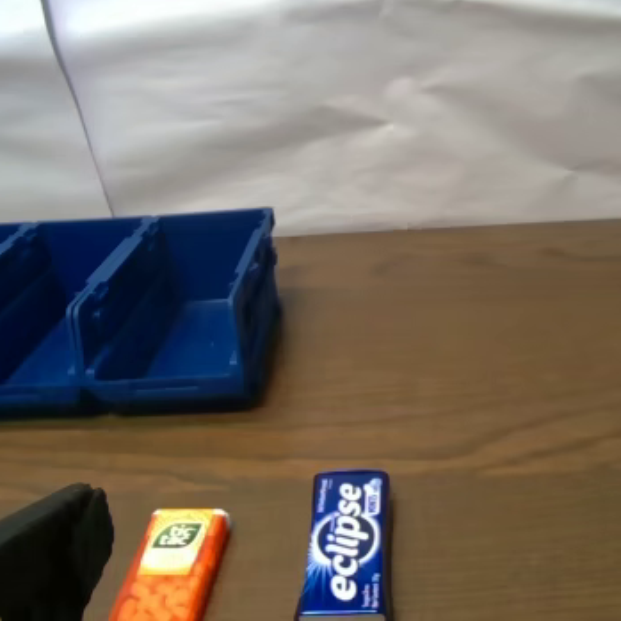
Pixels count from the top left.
**Question:** Of the two sideways gaps around the orange box @ (180, 554), is the gap to the left border the larger one?
**Answer:** no

**Question:** To move the orange box @ (180, 554) toward the middle of the image, do I slide it left or right?
**Answer:** right

